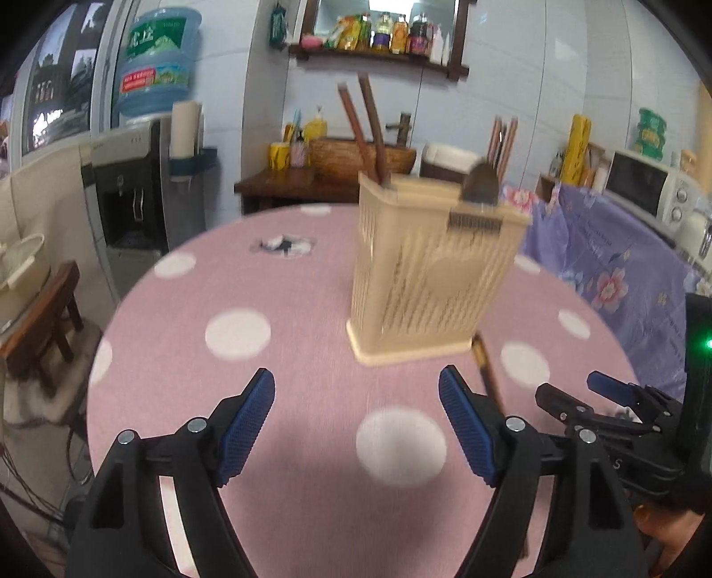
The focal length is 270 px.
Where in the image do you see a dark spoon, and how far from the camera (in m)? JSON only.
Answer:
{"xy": [481, 184], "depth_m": 0.219}

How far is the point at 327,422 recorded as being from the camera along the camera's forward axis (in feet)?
0.647

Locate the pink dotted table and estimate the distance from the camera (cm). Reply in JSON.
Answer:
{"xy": [240, 333], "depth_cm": 26.1}

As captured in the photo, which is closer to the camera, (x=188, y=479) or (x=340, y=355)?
(x=188, y=479)

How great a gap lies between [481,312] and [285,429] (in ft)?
0.686

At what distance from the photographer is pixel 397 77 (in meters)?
0.892

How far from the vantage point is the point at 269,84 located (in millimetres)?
783

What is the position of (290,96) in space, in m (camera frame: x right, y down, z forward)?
(-0.298, -0.912, 0.961)

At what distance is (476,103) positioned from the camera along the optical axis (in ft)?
3.016

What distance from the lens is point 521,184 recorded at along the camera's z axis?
1.117 meters

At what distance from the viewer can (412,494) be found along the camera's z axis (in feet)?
0.503

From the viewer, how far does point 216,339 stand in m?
0.248

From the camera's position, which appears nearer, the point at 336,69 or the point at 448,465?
the point at 448,465

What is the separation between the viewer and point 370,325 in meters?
0.227

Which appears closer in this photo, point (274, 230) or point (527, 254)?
point (274, 230)

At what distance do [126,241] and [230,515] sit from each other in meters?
0.973

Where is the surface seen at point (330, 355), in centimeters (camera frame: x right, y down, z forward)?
(-2.5, 5.4, 25.6)

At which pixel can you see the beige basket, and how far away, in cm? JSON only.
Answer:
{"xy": [427, 275], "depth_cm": 20.2}

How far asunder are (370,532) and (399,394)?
12.4 cm

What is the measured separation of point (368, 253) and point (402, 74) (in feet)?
3.857
